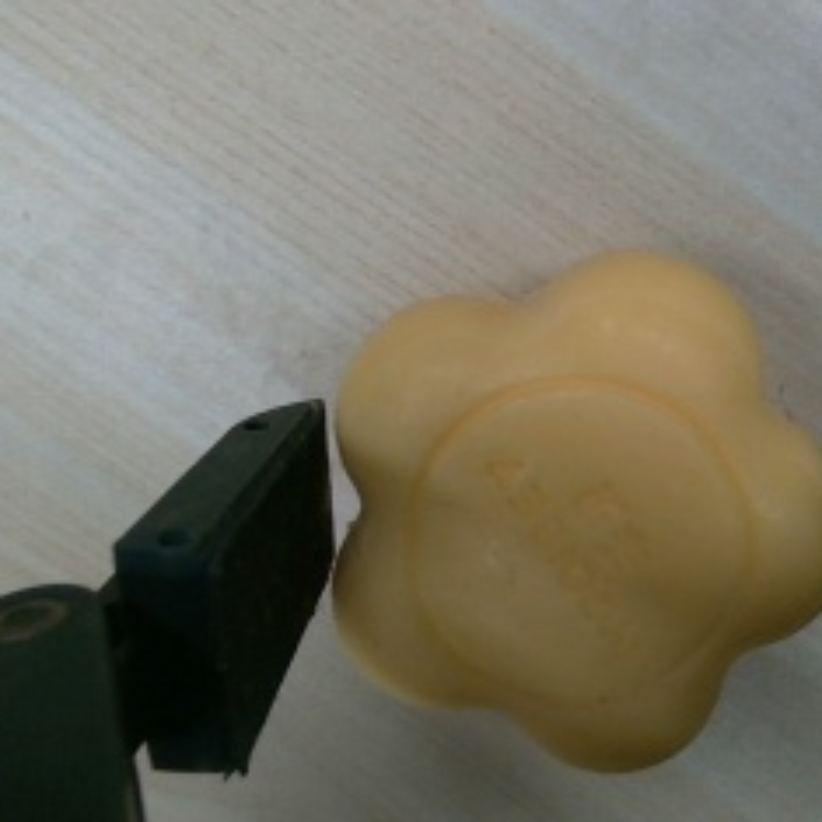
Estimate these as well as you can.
Prompt: how wide would u say the yellow flower-shaped soap bar is
(in centimeters) Round it.
Response: Roughly 5 cm.

Prompt: The yellow flower-shaped soap bar — depth? (in centimeters) Round it.
Response: Roughly 8 cm.

